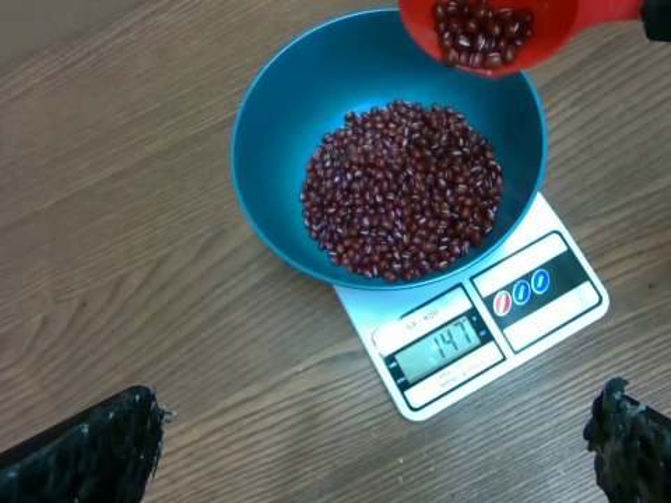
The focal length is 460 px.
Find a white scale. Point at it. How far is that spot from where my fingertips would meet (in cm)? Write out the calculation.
Where the fingertips would meet: at (377, 413), depth ≈ 9.5 cm
White scale: at (450, 333), depth ≈ 29.0 cm
Ahead = object depth − fingertip depth = 29.0 − 9.5 = 19.5 cm
Right of the fingertips ≈ 4.5 cm
Down from the fingertips ≈ 1.8 cm
Distance = √(ahead² + right² + down²) = √(19.5² + 4.5² + 1.8²) = 20.1 cm
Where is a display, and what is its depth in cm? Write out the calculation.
Location: (428, 355)
Opposite edges: (402, 369), (472, 329)
Size in pixels = √((472 − 402)² + (369 − 329)²) = 81 px
Actual size ≈ 5.1 cm
Distance from the camera = focal length × actual size ÷ size in pixels = 460 × 5.1 ÷ 81 = 29.0 cm
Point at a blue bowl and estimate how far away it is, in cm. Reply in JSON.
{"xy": [354, 64], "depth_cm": 29.1}
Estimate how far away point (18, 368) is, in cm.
32.8
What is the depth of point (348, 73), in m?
0.295
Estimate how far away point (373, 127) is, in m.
0.305
